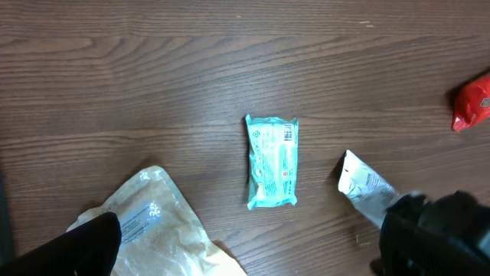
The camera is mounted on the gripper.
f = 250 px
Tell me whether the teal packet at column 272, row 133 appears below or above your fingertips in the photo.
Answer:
Above
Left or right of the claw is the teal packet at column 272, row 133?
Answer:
Right
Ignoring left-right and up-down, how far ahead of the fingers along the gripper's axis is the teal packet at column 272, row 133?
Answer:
Roughly 24.5 centimetres
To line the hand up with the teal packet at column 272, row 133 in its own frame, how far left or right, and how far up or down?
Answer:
Right: 3.7 centimetres and down: 7.4 centimetres
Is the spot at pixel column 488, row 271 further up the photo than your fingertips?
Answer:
No
